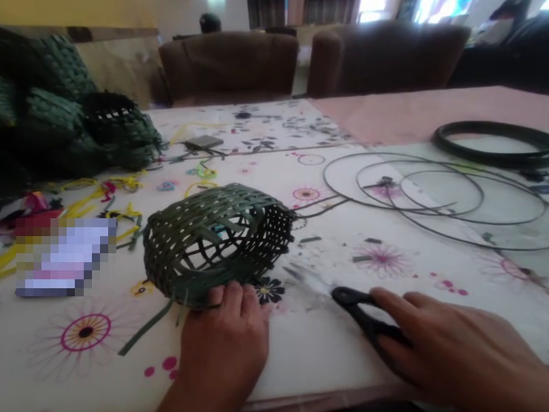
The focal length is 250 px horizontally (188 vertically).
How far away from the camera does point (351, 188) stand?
1.685ft

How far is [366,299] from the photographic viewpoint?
27.2 cm

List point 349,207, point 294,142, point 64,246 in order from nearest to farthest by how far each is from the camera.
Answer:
point 64,246 < point 349,207 < point 294,142

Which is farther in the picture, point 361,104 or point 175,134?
point 361,104

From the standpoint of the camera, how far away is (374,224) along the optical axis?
1.379 ft

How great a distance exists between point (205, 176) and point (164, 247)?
38.8cm

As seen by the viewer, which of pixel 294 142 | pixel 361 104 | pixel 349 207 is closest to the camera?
pixel 349 207

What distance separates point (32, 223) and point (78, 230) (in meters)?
0.113

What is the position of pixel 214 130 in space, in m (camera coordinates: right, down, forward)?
(-0.197, -0.321, 0.823)

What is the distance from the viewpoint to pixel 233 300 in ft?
0.818

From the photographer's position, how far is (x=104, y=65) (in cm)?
138.4

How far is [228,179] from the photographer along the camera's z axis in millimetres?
551

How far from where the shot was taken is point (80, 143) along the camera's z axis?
0.523 metres

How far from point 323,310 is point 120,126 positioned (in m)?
0.681

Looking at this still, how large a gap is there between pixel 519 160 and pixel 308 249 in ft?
1.968

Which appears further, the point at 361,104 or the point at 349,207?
the point at 361,104

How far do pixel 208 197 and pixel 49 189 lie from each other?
0.527 m

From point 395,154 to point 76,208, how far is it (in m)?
0.728

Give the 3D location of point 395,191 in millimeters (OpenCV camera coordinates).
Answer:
(227, -34, 502)

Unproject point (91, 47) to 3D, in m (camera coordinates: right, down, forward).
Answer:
(-0.955, -1.092, 1.307)

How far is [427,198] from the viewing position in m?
0.481

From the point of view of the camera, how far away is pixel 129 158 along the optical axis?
563 mm
